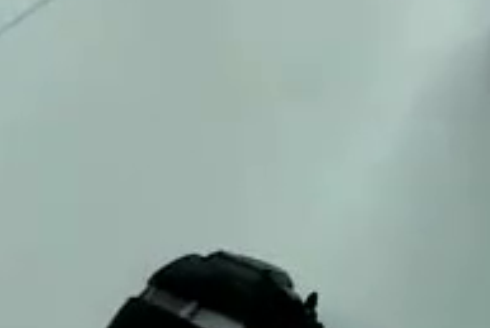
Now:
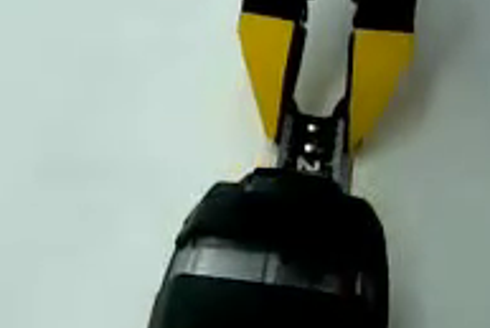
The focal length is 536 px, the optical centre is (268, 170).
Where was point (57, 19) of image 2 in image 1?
[166, 108]
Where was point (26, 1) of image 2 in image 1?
[146, 87]
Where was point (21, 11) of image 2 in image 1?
[140, 95]
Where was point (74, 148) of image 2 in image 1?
[149, 214]
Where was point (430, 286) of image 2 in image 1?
out of view
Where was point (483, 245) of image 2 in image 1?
out of view
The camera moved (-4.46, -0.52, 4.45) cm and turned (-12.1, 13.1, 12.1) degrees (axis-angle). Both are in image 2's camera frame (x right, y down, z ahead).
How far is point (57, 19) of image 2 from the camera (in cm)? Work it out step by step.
Same point in image 1: (166, 108)
Lens distortion: too large to triangulate
Estimated depth ≈ 27.0 cm
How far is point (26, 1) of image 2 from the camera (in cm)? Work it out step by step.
Same point in image 1: (146, 87)
Lens distortion: too large to triangulate
Estimated depth ≈ 28.2 cm
